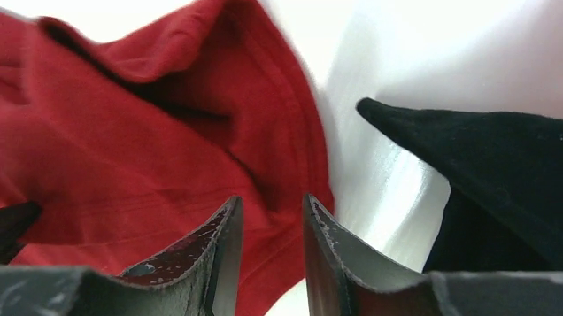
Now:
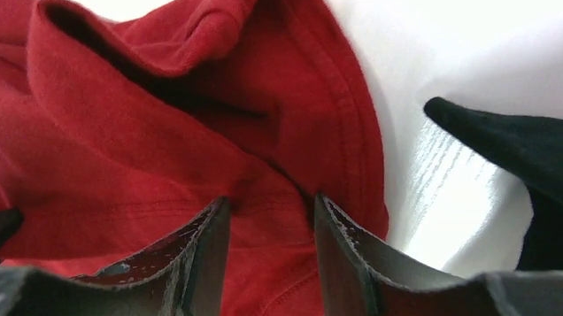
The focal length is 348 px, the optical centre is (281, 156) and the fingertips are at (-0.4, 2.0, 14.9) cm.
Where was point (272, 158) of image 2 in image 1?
[234, 153]
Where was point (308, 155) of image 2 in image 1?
[263, 151]
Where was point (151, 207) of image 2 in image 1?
[139, 200]
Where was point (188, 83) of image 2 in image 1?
[158, 91]
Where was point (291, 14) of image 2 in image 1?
[246, 33]
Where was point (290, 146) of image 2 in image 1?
[247, 144]
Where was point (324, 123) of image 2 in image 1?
[275, 122]
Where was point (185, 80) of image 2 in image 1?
[155, 88]
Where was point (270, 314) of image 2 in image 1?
[242, 294]
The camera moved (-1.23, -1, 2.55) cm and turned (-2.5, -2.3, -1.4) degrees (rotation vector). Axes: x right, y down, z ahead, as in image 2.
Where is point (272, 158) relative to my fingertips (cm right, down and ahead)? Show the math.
In image 1: (234, 153)
Lens distortion: small
With the camera's turn undone = (234, 153) rotated by (2.5, 2.3, 1.4) degrees = (248, 137)
Shift in x = 248 - 272 = -24 px
Pixels from centre = 248 - 281 = -33 px
Depth = (focal length * move right - pixels from centre * move ahead) / shift = (348 * (-1.23) - (-33) * 2.55) / (-24) = (-428.04 - (-84.15)) / (-24) = -343.89 / (-24) = 14.3 cm
Right of the camera = (x - centre x) * depth / focal length = (272 - 281) * 14.3 / 348 = -0.4 cm
Down from the camera = (y - centre y) * depth / focal length = (158 - 156) * 14.3 / 348 = 0.1 cm
Offset = (right, down, depth) - fingertips = (-0.4, 0.1, 14.3) - (-0.4, 2.0, 14.9) = (0.0, -1.9, -0.6) cm
If I closed now, would that point be between the fingertips? maybe
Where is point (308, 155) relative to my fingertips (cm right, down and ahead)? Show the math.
In image 1: (263, 151)
Lens distortion: small
With the camera's turn undone = (263, 151) rotated by (2.5, 2.3, 1.4) degrees = (277, 136)
Shift in x = 277 - 308 = -31 px
Pixels from centre = 277 - 281 = -4 px
Depth = (focal length * move right - pixels from centre * move ahead) / shift = (348 * (-1.23) - (-4) * 2.55) / (-31) = (-428.04 - (-10.2)) / (-31) = -417.84 / (-31) = 13.5 cm
Right of the camera = (x - centre x) * depth / focal length = (308 - 281) * 13.5 / 348 = 1.0 cm
Down from the camera = (y - centre y) * depth / focal length = (155 - 156) * 13.5 / 348 = 0.0 cm
Offset = (right, down, depth) - fingertips = (1.0, 0.0, 13.5) - (-0.4, 2.0, 14.9) = (1.4, -2.0, -1.4) cm
If I closed now, would that point be between the fingertips? no
